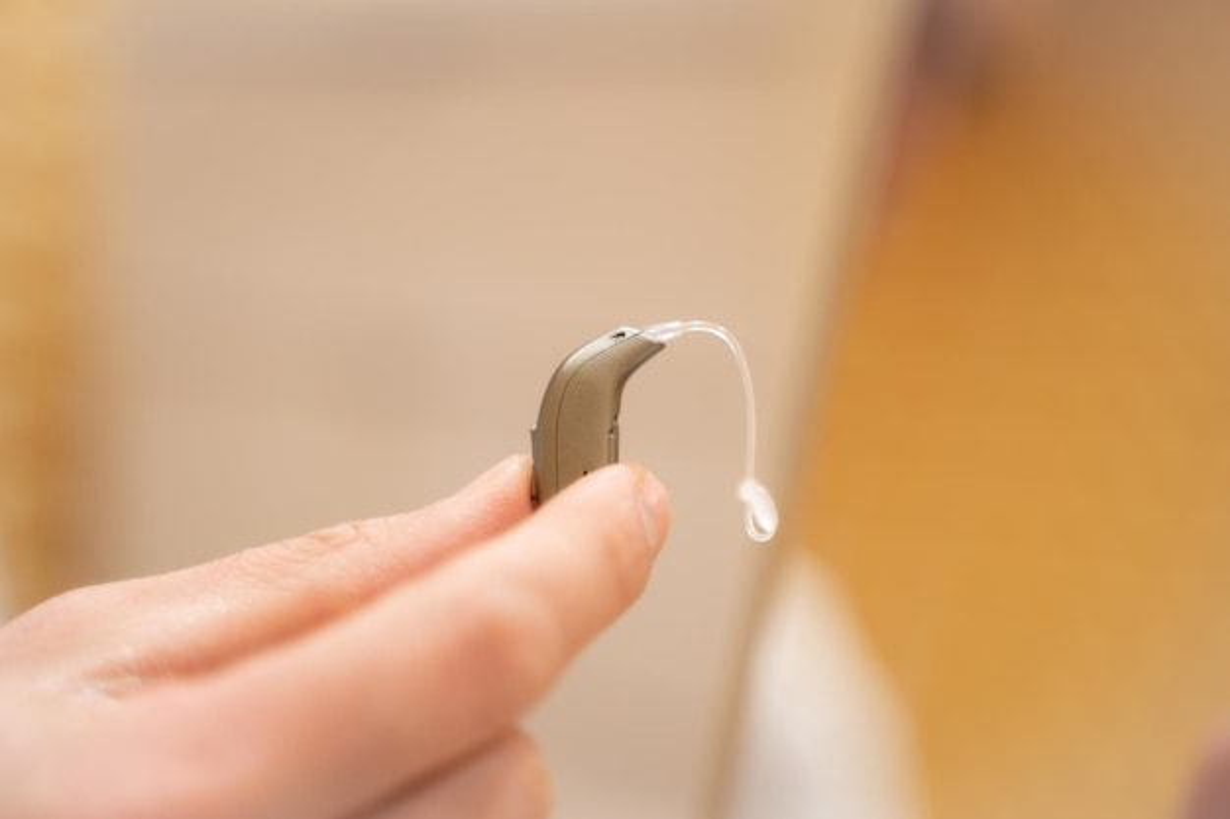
The clear plastic tube sits 21 cm from the camera.
